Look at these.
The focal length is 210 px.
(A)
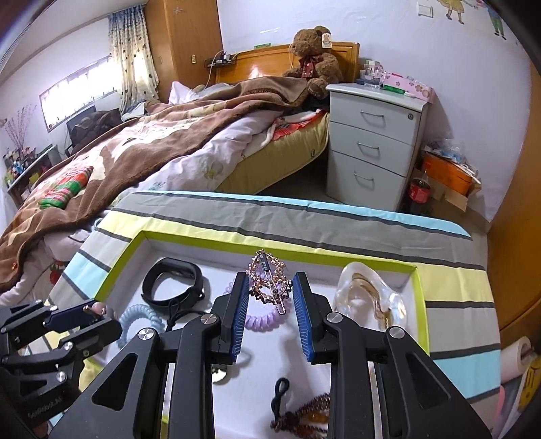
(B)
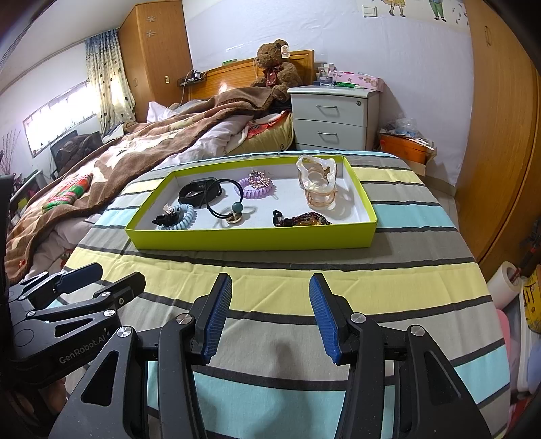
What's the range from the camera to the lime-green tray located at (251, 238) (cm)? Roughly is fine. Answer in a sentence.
The lime-green tray located at (251, 238) appears at a camera distance of 19 centimetres.
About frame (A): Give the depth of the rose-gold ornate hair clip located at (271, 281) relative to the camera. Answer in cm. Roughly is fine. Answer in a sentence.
From where the picture was taken, the rose-gold ornate hair clip located at (271, 281) is about 12 centimetres away.
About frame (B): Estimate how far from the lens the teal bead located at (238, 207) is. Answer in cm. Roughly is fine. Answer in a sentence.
The distance between the lens and the teal bead located at (238, 207) is 24 centimetres.
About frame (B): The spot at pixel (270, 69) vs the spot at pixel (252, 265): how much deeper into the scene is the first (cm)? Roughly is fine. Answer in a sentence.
The depth offset of the spot at pixel (270, 69) relative to the spot at pixel (252, 265) is 78 centimetres.
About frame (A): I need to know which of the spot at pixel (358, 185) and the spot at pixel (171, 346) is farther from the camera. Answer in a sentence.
Of the pair the spot at pixel (358, 185) and the spot at pixel (171, 346), the one farther out is the spot at pixel (358, 185).
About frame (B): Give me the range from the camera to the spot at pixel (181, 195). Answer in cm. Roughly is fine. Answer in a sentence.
The range from the camera to the spot at pixel (181, 195) is 29 centimetres.
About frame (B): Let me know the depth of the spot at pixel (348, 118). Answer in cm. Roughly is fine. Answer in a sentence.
The camera sees the spot at pixel (348, 118) at a depth of 79 centimetres.
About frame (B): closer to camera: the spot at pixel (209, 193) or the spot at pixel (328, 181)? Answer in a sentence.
When the spot at pixel (209, 193) and the spot at pixel (328, 181) are compared by distance to the camera, the closer is the spot at pixel (328, 181).
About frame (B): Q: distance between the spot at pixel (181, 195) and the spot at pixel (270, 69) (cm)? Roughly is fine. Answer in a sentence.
The 3D distance between the spot at pixel (181, 195) and the spot at pixel (270, 69) comes to 113 centimetres.
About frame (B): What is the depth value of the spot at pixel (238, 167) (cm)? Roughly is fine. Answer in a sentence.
As far as I can tell, the spot at pixel (238, 167) is 30 centimetres from the camera.
